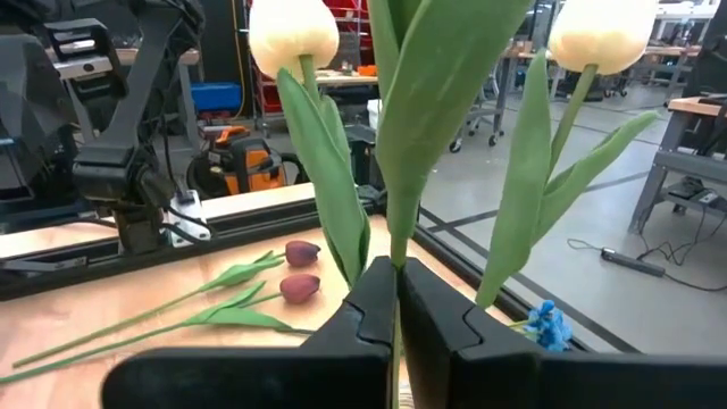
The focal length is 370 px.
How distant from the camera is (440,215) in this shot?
2.51m

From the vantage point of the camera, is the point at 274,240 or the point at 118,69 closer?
the point at 118,69

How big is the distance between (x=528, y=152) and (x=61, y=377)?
43.3 cm

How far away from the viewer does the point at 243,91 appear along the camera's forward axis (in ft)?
12.76

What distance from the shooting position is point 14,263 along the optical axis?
428mm

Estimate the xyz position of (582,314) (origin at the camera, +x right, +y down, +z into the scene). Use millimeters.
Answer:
(1005, 500, 1688)

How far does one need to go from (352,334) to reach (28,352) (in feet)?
1.51

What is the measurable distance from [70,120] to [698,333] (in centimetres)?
222.8

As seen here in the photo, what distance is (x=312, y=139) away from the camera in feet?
0.44

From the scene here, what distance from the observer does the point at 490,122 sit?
4340 mm

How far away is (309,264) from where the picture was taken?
499mm

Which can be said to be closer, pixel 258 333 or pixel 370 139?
pixel 258 333

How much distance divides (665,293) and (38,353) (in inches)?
93.55

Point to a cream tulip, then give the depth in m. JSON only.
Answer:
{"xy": [293, 33], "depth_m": 0.132}

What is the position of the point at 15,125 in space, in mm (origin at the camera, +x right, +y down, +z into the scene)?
(-189, -44, 196)

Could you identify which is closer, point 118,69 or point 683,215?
point 118,69

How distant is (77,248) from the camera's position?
1.615ft

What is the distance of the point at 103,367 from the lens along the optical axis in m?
0.35
